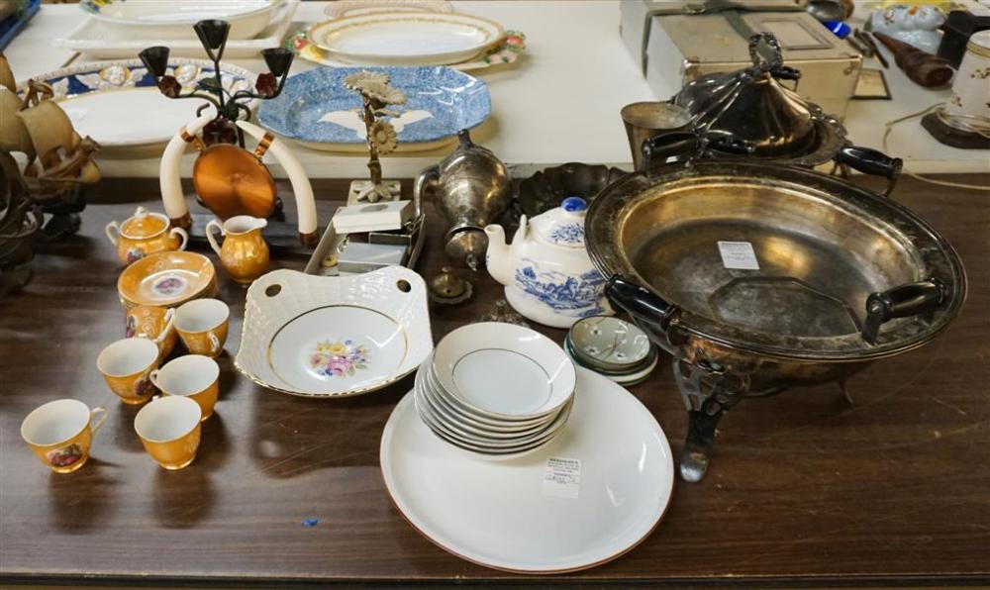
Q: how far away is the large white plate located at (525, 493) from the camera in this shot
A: 1.08 m
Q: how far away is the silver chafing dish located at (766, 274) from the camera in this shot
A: 1.22 m
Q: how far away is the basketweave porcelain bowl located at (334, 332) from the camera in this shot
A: 1.26 m
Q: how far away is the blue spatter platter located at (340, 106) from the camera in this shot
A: 1.71 m
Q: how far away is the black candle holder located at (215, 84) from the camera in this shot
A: 1.33 m
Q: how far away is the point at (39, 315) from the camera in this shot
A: 1.30 m
